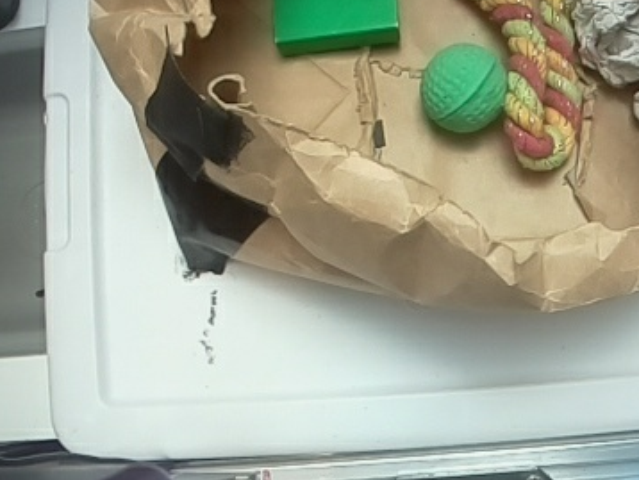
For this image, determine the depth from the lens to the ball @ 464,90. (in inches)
10 in.
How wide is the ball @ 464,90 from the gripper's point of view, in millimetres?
39 mm.
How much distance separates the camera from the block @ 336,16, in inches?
11 in.
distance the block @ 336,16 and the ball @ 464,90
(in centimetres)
8 cm.
